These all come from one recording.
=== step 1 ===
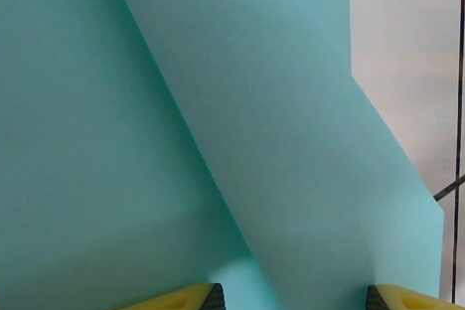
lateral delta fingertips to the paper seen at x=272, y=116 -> 0.5 centimetres to the left
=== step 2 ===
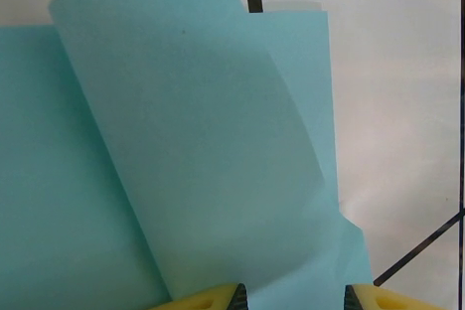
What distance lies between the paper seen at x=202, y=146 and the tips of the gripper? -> 4.3 centimetres
